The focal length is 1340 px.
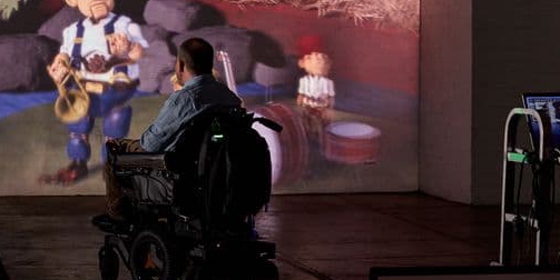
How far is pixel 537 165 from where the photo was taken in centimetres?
636

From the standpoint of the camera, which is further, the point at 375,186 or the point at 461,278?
the point at 375,186

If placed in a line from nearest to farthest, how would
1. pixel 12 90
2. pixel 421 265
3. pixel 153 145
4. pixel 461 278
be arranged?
pixel 461 278 < pixel 153 145 < pixel 421 265 < pixel 12 90

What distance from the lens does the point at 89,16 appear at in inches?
439

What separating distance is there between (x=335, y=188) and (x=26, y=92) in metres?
2.85

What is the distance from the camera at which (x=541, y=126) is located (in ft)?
21.2

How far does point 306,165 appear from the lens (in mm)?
11777

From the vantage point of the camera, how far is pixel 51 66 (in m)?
11.1

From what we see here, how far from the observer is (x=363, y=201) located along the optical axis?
11.4 m

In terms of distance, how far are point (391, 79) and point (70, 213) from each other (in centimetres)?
335

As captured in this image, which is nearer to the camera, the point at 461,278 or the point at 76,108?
the point at 461,278

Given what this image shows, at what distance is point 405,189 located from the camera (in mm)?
12088

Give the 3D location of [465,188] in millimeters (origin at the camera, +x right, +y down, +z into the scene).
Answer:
(1558, 406, 11318)

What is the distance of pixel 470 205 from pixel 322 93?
162cm

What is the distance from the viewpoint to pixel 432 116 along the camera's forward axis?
38.9 ft

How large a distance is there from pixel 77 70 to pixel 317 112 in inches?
84.4

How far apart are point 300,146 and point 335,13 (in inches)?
47.2

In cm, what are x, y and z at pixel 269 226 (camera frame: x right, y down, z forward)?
(-7, 62, 969)

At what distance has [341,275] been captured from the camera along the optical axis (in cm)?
754

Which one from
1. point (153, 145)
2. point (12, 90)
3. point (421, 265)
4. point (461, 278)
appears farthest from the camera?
point (12, 90)

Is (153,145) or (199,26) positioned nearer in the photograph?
(153,145)

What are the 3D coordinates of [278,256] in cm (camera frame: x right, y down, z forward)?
(-1, 71, 821)

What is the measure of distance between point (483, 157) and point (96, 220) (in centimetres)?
497
